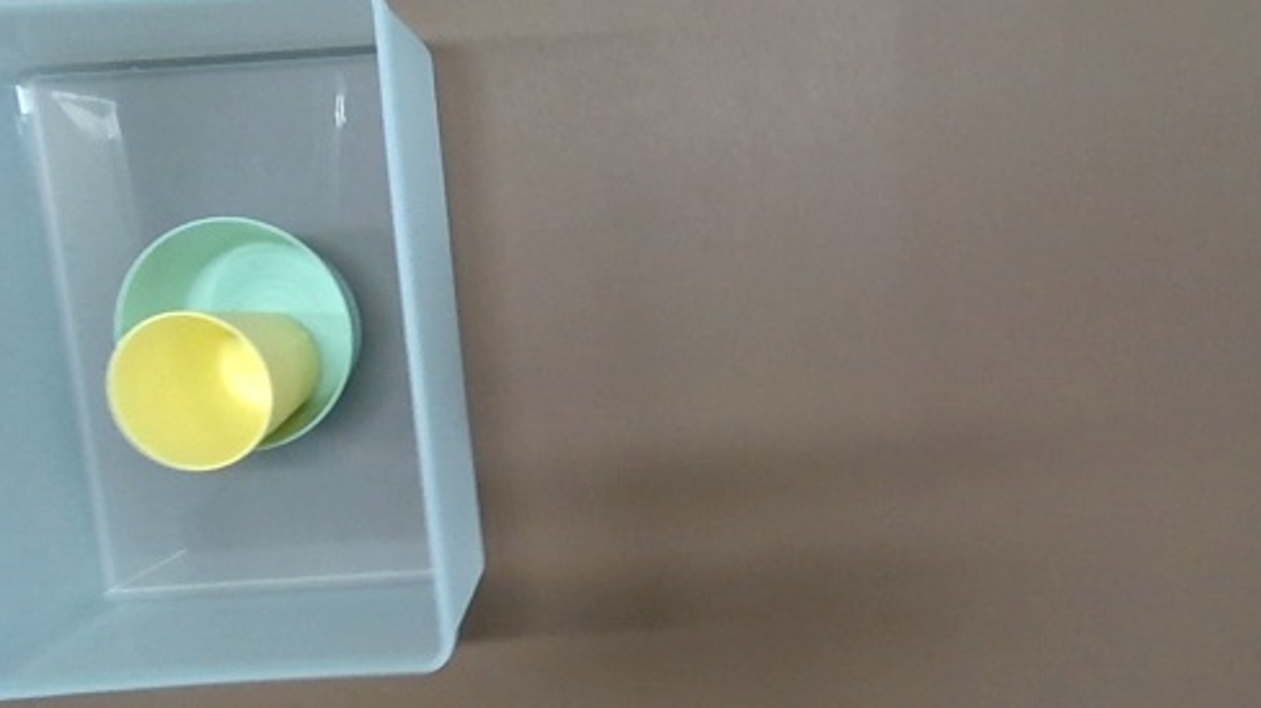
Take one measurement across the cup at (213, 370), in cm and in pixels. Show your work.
Real size ~ 7.8 cm
Edge pixels: (213, 313), (213, 468)
Size in the image = 468 - 313 = 155 px
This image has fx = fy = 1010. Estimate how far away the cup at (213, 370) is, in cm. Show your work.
Distance from the camera = focal length * real size / size in the image = 1010 * 7.8 / 155 = 50.8 cm
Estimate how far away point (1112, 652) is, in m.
0.592
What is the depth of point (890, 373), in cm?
56.4
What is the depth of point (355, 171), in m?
0.544
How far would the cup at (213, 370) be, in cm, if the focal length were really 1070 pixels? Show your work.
Distance from the camera = focal length * real size / size in the image = 1070 * 7.8 / 155 = 53.8 cm
